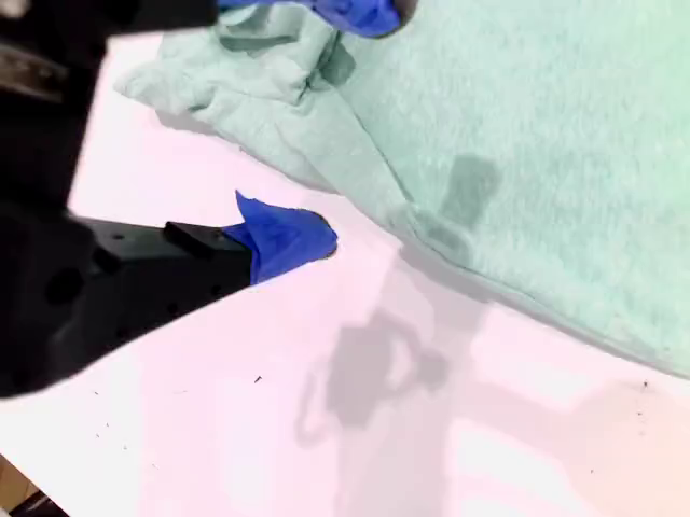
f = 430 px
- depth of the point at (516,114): 131mm
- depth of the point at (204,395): 218mm
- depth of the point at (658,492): 118mm
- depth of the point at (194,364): 223mm
